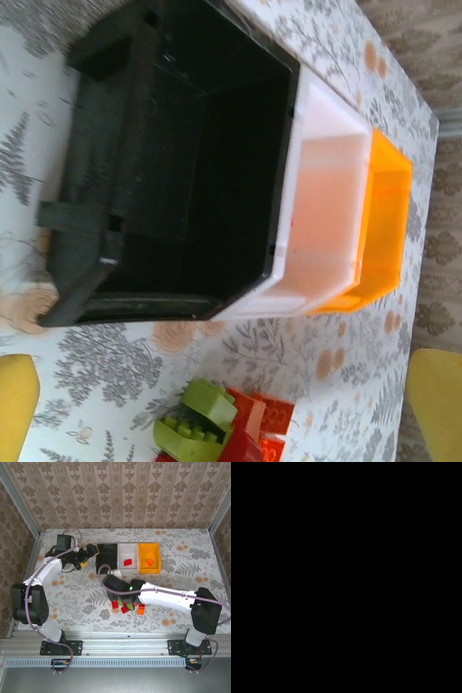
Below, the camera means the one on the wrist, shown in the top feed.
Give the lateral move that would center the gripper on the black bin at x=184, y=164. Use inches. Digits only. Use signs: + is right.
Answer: -1.0
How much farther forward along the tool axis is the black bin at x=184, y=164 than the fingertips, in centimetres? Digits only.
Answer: 20.1
